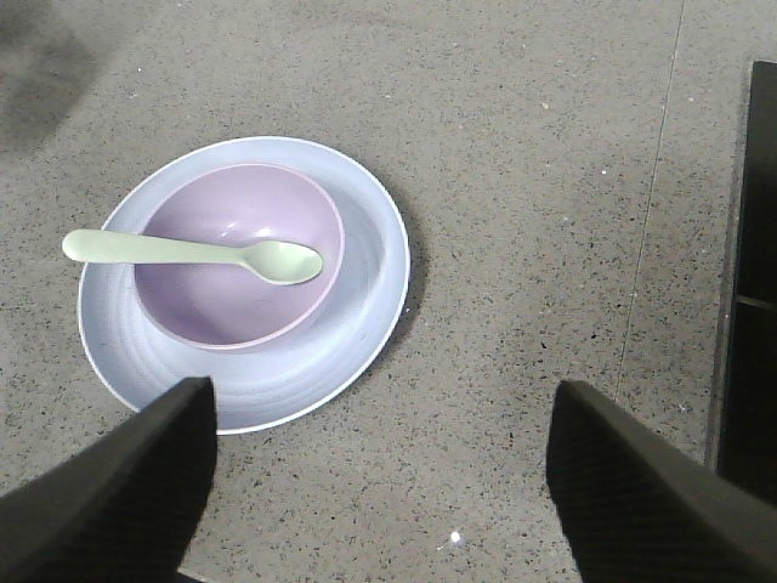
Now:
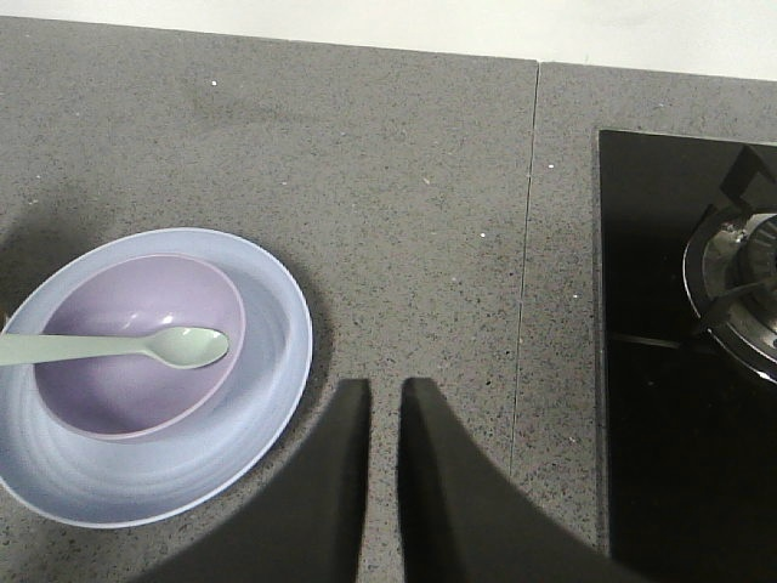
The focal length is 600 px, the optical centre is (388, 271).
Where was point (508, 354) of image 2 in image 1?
[619, 307]
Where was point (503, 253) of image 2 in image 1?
[625, 194]
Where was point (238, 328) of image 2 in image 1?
[335, 249]
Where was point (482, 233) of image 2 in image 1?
[603, 170]
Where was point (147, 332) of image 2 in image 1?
[243, 243]
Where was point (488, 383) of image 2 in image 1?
[594, 336]
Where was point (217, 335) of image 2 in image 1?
[312, 254]
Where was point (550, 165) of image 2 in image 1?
[690, 98]
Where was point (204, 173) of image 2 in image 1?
[305, 78]
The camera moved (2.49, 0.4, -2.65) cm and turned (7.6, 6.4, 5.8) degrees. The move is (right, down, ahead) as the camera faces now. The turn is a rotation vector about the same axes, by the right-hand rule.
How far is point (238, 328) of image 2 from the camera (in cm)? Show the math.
In image 1: (335, 249)
Lens distortion: small
Without the rotation = (335, 249) rotated by (-7.6, -6.4, -5.8) degrees = (268, 338)
Shift in x = 268 - 238 = 30 px
Pixels from centre = 268 - 388 = -120 px
Depth = (focal length · move right - pixels from centre · move ahead) / shift = (600 · 2.49 - (-120) · (-2.65)) / 30 = (1494 - 318) / 30 = 1176 / 30 = 39.2 cm
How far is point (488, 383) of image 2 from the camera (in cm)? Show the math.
In image 1: (594, 336)
Lens distortion: small
Without the rotation = (594, 336) rotated by (-7.6, -6.4, -5.8) degrees = (534, 397)
Shift in x = 534 - 488 = 46 px
Pixels from centre = 534 - 388 = 146 px
Depth = (focal length · move right - pixels from centre · move ahead) / shift = (600 · 2.49 - 146 · (-2.65)) / 46 = (1494 - (-386.9)) / 46 = 1880.9 / 46 = 40.9 cm
